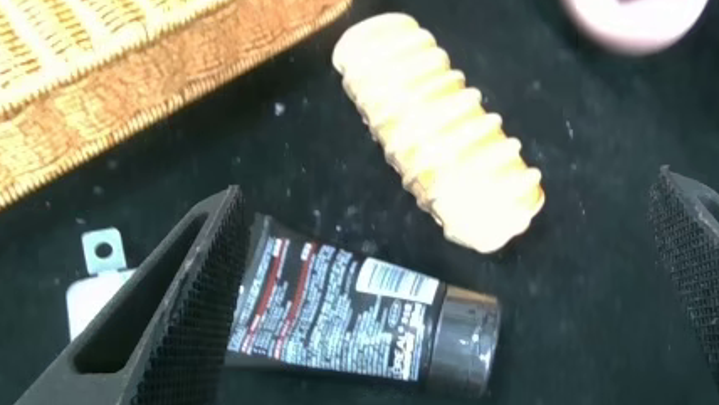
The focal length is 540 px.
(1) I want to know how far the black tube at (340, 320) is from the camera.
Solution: Estimated at 24.5 cm.
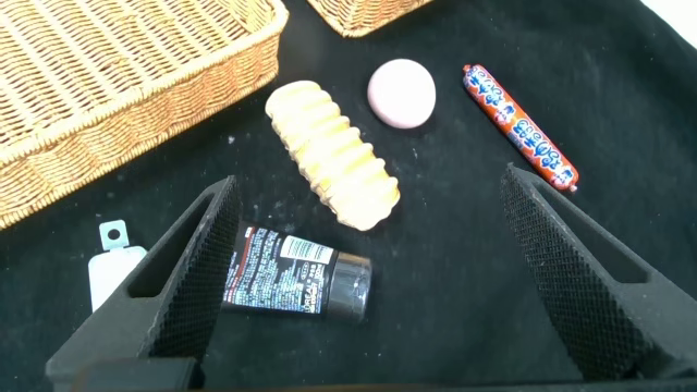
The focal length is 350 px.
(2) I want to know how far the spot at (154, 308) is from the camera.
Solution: Estimated at 7.1 cm.
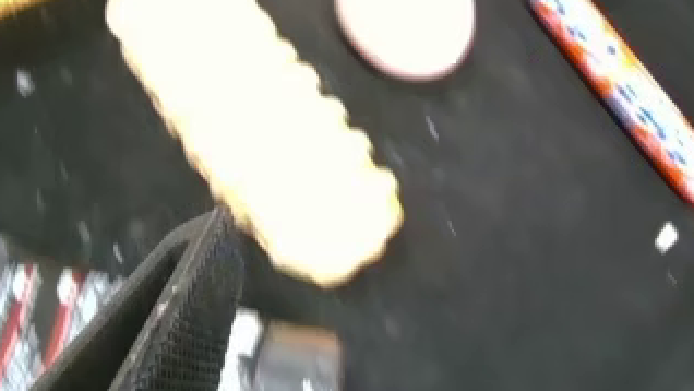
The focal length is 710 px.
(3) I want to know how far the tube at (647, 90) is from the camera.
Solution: Estimated at 38.5 cm.
